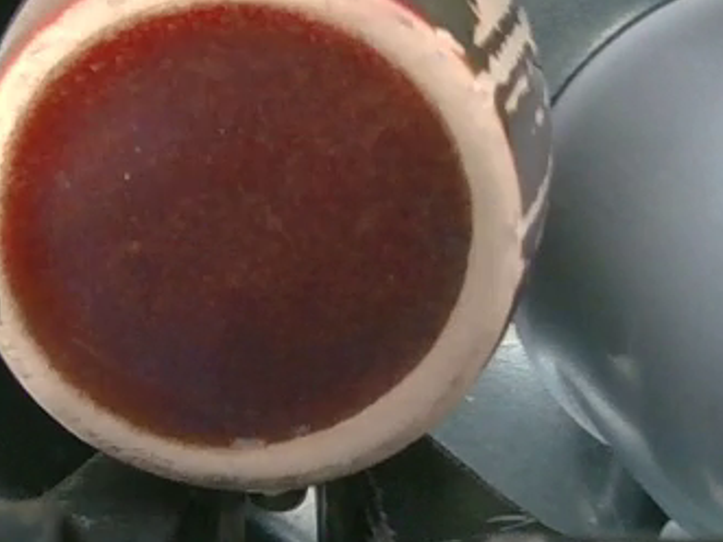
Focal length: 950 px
- Not the pixel distance, the real one: how far is the point at 669,110 from the point at 42,529? Answer in millimetres.
- 105 mm
- Distance of the point at 42,529 from the lens? Answer in millimetres.
- 34 mm
- distance from camera to the point at 267,298? Answer in millimetres.
- 69 mm
- Work out how far the point at 686,49 is from the point at 267,298. Answer in millimetres.
- 88 mm
- I'd like the distance from the camera to the point at 376,293. Answer in millimetres.
- 69 mm
- Give me the range from the camera to the point at 686,49. Answer in millimetres.
- 132 mm
- How much is the distance from the point at 376,293 to the point at 389,313? Answer in millimetres.
- 2 mm
- whether the point at 389,313 is farther from the viewer than the point at 669,110
(Y/N)
- N
